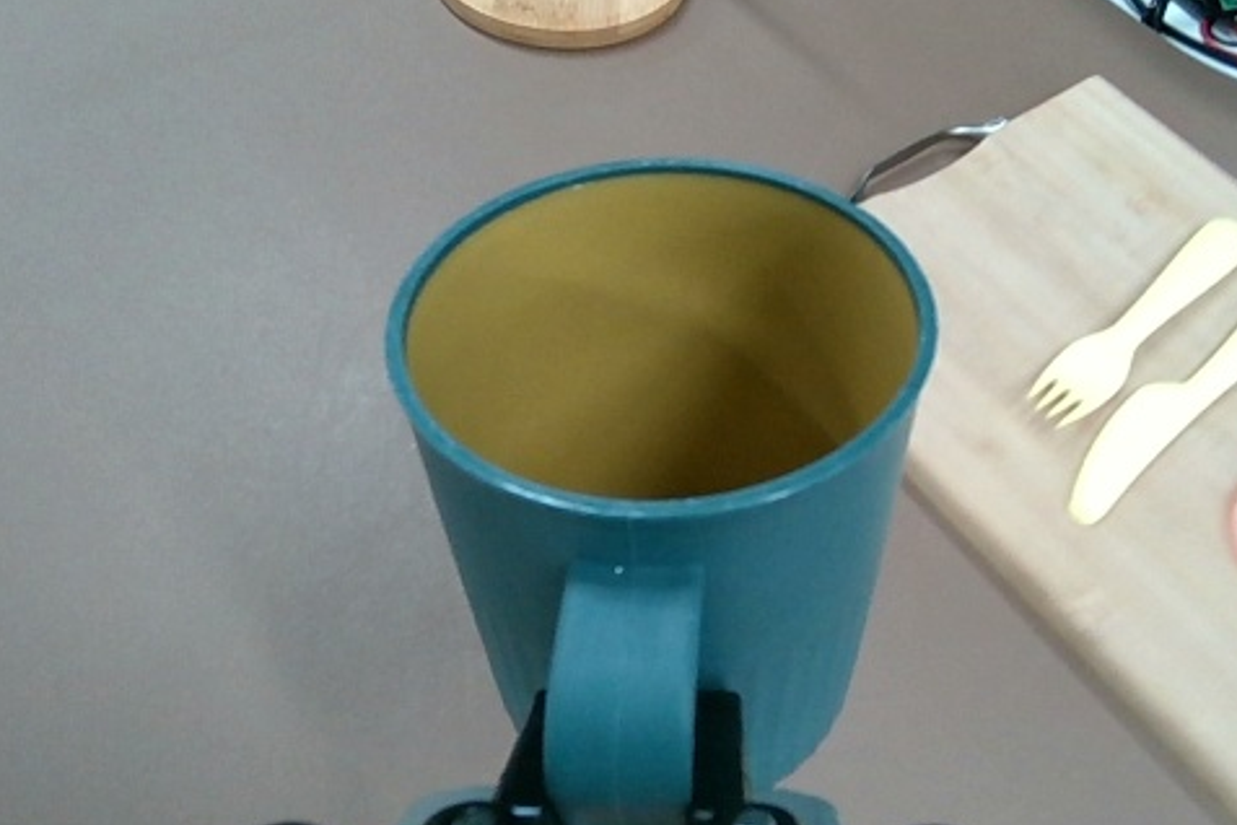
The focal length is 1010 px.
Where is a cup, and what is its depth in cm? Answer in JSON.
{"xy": [657, 361], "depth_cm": 20.9}
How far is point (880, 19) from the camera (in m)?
0.543
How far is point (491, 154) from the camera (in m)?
0.459
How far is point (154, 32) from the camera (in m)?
0.479
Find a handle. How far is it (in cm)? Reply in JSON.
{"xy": [1222, 242], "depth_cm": 44.5}
